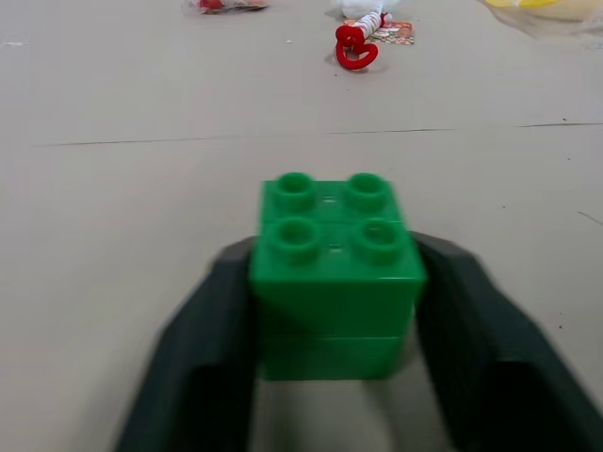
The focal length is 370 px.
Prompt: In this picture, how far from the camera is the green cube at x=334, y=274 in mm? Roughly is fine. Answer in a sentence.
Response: The camera sees the green cube at x=334, y=274 at a depth of 71 millimetres.

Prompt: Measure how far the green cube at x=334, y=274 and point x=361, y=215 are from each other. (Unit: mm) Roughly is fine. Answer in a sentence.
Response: The distance separating the green cube at x=334, y=274 and point x=361, y=215 is roughly 20 millimetres.

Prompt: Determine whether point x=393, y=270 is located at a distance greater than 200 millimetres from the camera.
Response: no

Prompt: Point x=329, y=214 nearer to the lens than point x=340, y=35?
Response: yes

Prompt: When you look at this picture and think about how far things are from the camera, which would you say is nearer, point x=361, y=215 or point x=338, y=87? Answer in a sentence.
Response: Checking point x=361, y=215 against point x=338, y=87, the one with less depth is point x=361, y=215.

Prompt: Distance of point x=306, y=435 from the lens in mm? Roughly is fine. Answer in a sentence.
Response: Looking through the camera, point x=306, y=435 is about 78 millimetres away.

